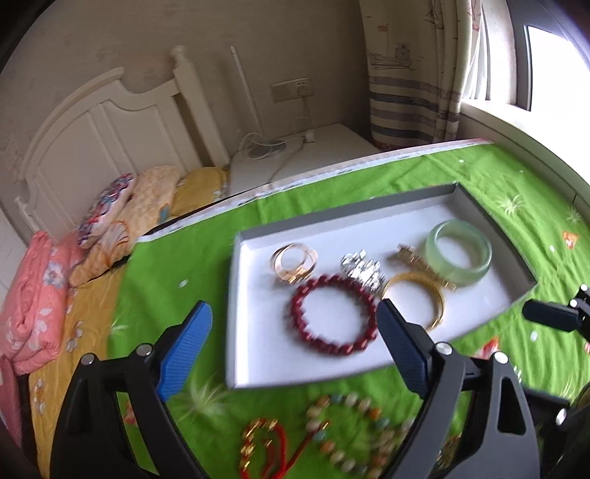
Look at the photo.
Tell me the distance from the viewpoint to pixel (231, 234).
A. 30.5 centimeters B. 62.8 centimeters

A. 30.5 centimeters

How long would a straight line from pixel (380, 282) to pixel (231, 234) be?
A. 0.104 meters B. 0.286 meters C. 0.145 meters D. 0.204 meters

D. 0.204 meters

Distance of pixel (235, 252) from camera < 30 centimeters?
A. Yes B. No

A. Yes

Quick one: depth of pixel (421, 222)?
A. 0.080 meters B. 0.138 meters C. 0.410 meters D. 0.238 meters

D. 0.238 meters

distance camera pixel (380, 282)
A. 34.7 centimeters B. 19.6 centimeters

B. 19.6 centimeters

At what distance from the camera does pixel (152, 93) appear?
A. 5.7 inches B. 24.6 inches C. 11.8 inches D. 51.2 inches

B. 24.6 inches

